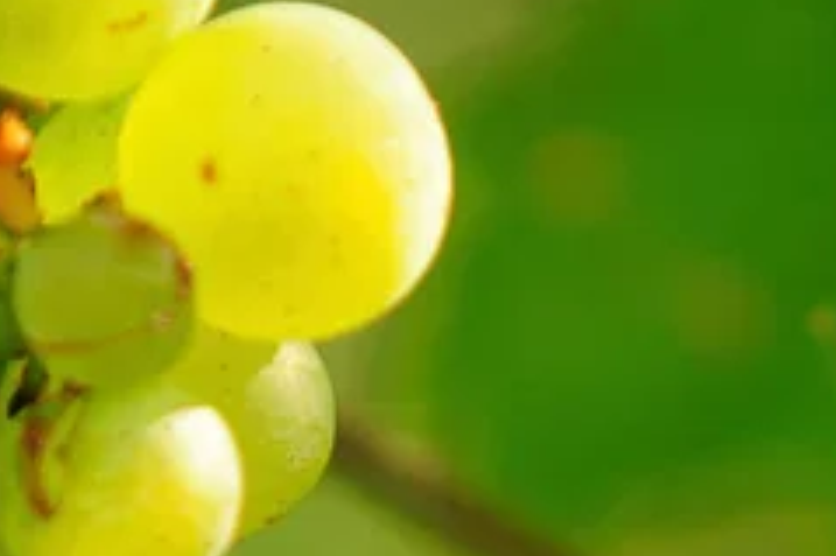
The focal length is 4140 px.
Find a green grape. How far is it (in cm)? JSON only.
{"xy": [292, 169], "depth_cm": 15.7}
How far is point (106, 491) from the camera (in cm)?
15.4
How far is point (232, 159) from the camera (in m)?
0.157
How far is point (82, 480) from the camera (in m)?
0.154
